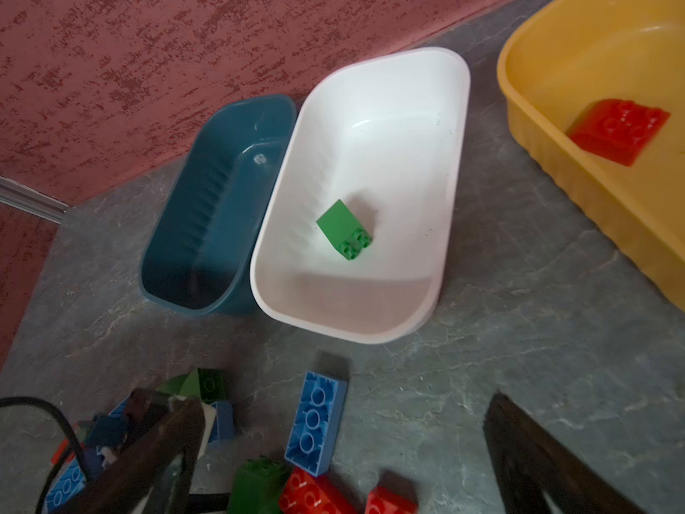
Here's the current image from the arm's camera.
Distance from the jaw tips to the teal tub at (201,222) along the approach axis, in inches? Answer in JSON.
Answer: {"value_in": 11.9}
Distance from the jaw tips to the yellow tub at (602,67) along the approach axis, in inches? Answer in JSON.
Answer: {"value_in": 8.6}
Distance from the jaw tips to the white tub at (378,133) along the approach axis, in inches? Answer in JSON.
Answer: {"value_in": 11.2}
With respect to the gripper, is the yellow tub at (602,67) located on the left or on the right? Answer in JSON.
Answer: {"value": "right"}
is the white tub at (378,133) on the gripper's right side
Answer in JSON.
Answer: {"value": true}
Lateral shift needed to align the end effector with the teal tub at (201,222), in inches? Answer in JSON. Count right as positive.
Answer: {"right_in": -7.2}
